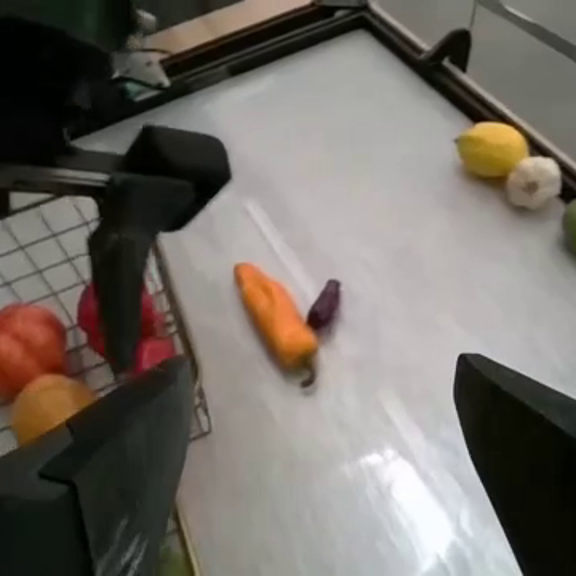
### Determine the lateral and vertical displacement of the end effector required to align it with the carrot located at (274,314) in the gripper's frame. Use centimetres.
Shift 1.5 centimetres left and 11.7 centimetres down.

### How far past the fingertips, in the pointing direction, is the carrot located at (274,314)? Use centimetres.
Around 31.3 centimetres forward.

